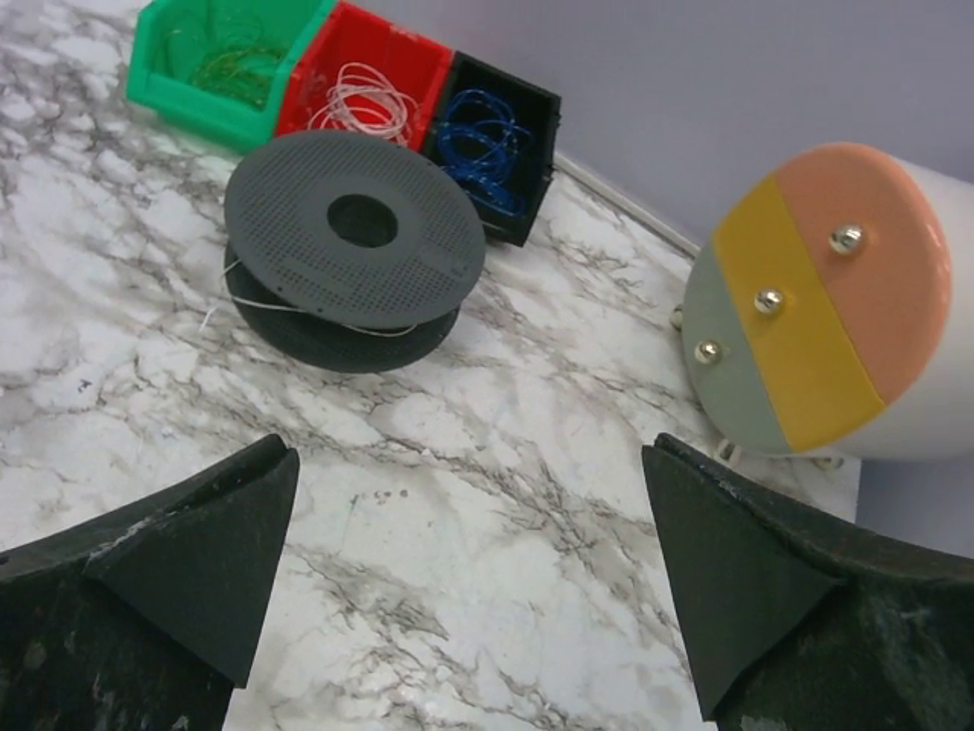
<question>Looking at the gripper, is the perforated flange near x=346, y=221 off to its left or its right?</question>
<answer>Left, judging by the image.</answer>
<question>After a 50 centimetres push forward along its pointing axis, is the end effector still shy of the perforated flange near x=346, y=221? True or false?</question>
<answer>false</answer>
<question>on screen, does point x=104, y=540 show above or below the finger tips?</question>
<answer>In the picture, point x=104, y=540 is below the finger tips.</answer>
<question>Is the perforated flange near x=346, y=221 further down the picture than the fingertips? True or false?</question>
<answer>False.</answer>
